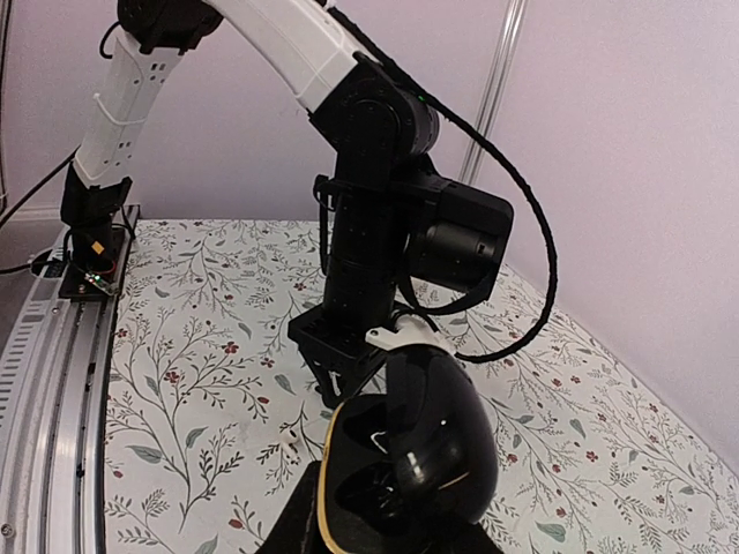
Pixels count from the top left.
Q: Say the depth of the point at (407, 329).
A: About 31.4 centimetres
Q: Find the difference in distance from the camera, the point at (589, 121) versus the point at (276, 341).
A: About 18.3 centimetres
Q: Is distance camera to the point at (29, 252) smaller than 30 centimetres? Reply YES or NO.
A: NO
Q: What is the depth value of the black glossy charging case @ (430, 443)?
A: About 6.5 centimetres
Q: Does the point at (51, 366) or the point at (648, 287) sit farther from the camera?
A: The point at (648, 287)
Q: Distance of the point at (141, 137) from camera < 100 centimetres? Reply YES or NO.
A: YES
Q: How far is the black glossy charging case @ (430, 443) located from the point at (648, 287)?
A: About 64.8 centimetres
